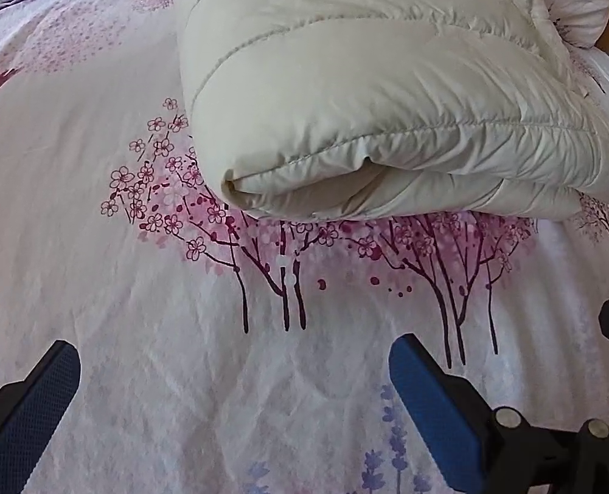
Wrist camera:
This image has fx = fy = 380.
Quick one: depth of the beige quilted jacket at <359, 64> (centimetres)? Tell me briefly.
10.0 cm.
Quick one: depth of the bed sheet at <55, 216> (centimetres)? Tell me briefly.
14.1 cm.
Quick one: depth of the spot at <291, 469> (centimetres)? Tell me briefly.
11.4 cm.
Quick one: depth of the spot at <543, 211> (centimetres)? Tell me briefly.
17.3 cm.
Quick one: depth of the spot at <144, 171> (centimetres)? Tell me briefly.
16.3 cm.
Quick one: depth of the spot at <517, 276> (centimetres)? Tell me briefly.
17.4 cm.
